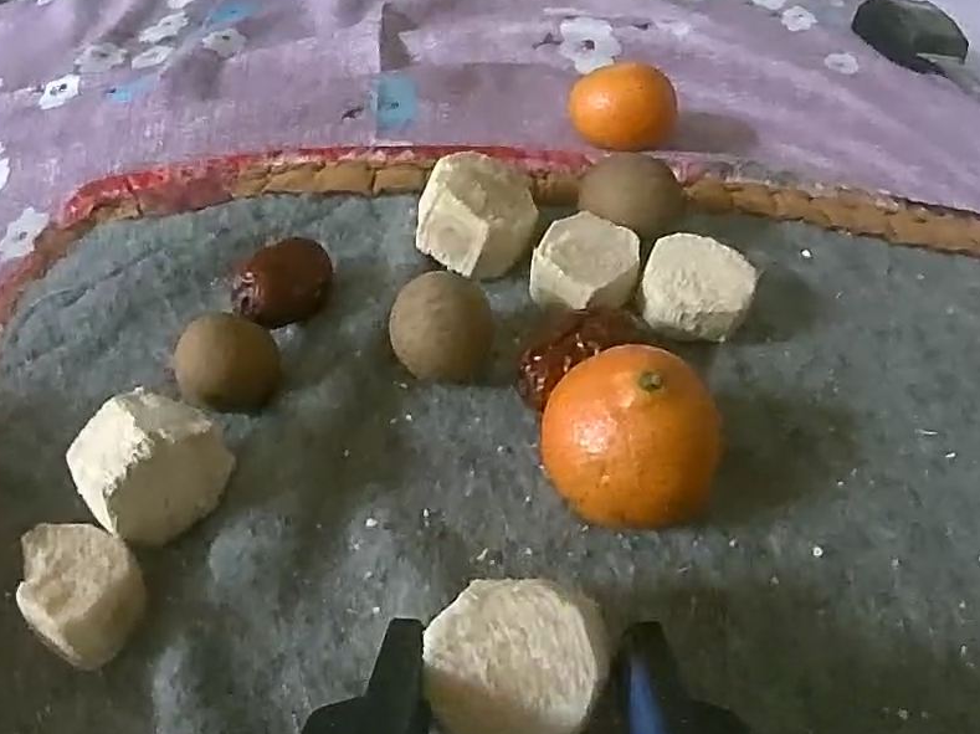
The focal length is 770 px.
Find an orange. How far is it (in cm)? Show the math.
Location: (630, 441)
Opposite edges: (631, 344), (631, 527)
Span in the image = 527 - 344 = 183 px
Real span ~ 3.3 cm
Distance = focal length * real span / span in the image = 770 * 3.3 / 183 = 13.9 cm
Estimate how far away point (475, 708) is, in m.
0.106
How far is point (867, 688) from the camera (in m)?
0.135
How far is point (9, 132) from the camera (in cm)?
22.6
